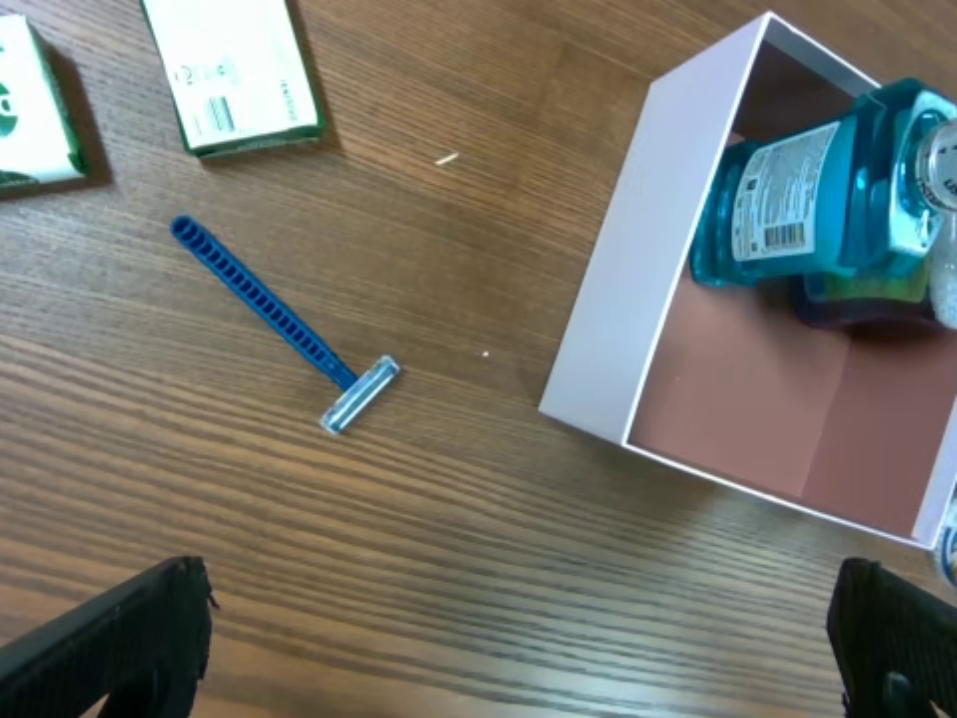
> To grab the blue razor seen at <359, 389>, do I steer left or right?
Left for the blue razor seen at <359, 389>.
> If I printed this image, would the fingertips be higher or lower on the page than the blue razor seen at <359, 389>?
The fingertips are lower in the image.
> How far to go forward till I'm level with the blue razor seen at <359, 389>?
7.6 inches along the approach axis.
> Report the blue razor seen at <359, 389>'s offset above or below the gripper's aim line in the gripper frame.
Move the gripper 2.8 inches down.
